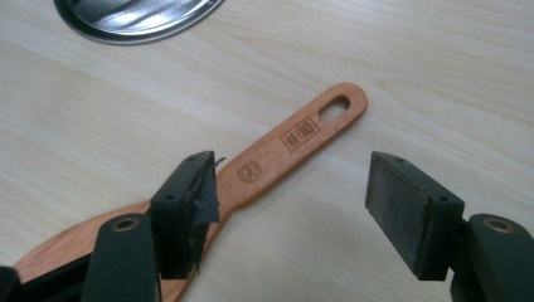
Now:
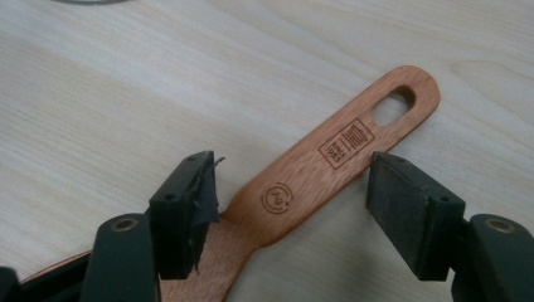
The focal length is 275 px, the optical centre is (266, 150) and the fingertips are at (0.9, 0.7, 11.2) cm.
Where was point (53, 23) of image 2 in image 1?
[100, 58]
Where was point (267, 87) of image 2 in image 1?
[246, 99]
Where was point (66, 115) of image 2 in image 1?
[102, 119]
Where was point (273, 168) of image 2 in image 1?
[247, 151]
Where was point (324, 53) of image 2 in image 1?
[287, 75]
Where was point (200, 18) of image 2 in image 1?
[202, 53]
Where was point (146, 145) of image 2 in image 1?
[159, 139]
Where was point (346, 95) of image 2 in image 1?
[302, 102]
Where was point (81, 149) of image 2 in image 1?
[111, 142]
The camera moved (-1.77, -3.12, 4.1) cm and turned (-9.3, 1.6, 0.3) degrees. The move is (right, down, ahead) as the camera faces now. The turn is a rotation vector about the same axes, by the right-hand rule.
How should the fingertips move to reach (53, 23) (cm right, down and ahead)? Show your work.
Same point in image 1: (100, 58)
Lens distortion: small
Without the rotation = (100, 58) rotated by (9.3, -1.6, -0.3) degrees = (76, 4)
Disparity in x = 76 - 53 = 23 px
Pixels from centre = 76 - 266 = -190 px
Depth = (focal length × move right - pixels from centre × move ahead) / disparity = (275 × (-1.77) - (-190) × 4.1) / 23 = (-486.75 - (-779)) / 23 = 292.25 / 23 = 12.7 cm
Right of the camera ≈ -10.0 cm
Down from the camera ≈ -6.0 cm
Offset = (right, down, depth) - fingertips = (-10.0, -6.0, 12.7) - (0.9, 0.7, 11.2) = (-10.9, -6.7, 1.5) cm
Between the fingers? no
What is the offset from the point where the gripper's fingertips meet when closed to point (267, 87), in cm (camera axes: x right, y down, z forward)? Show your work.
Same point in image 1: (246, 99)
Lens distortion: small
Without the rotation = (246, 99) rotated by (9.3, -1.6, -0.3) degrees = (237, 51)
Disparity in y = 51 - 87 = -36 px
Pixels from centre = 51 - 150 = -99 px
Depth = (focal length × move down - pixels from centre × move ahead) / disparity = (275 × (-3.12) - (-99) × 4.1) / (-36) = (-858 - (-405.9)) / (-36) = -452.1 / (-36) = 12.6 cm
Right of the camera = (x - centre x) × depth / focal length = (267 - 266) × 12.6 / 275 = 0.0 cm
Down from the camera = (y - centre y) × depth / focal length = (87 - 150) × 12.6 / 275 = -2.9 cm
Offset = (right, down, depth) - fingertips = (0.0, -2.9, 12.6) - (0.9, 0.7, 11.2) = (-0.9, -3.6, 1.4) cm
Between the fingers? no
